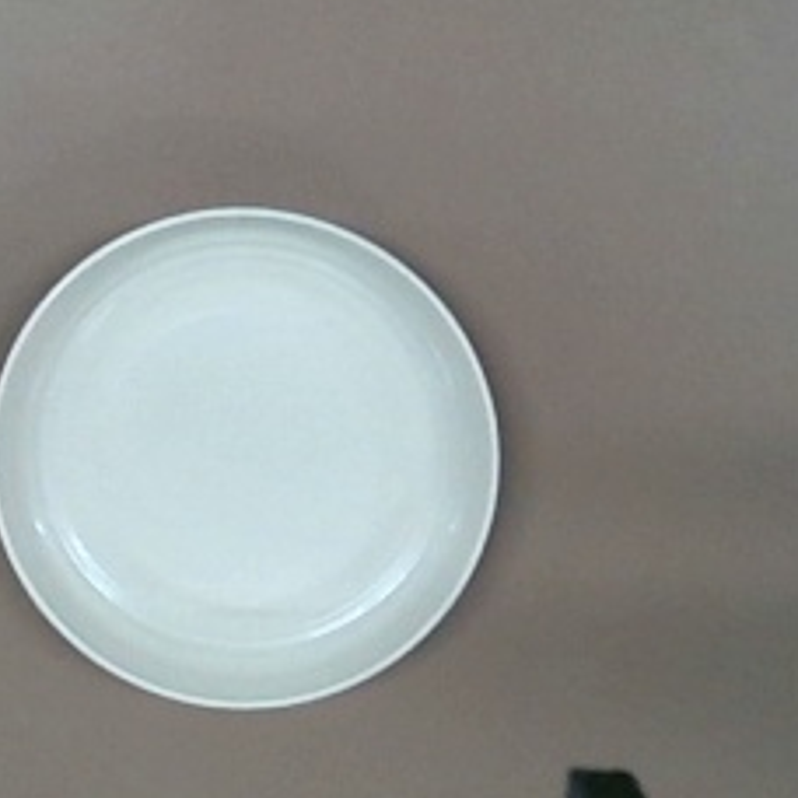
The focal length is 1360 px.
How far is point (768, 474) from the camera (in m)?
0.54
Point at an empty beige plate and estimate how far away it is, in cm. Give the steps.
Pixel: (243, 456)
Edge pixels: (243, 208), (243, 708)
Span in pixels = 708 - 208 = 500 px
Physical span ≈ 20.0 cm
Depth = focal length · physical span / span in pixels = 1360 · 20.0 / 500 = 54.4 cm
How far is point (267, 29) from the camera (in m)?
0.53
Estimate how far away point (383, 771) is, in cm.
56.4
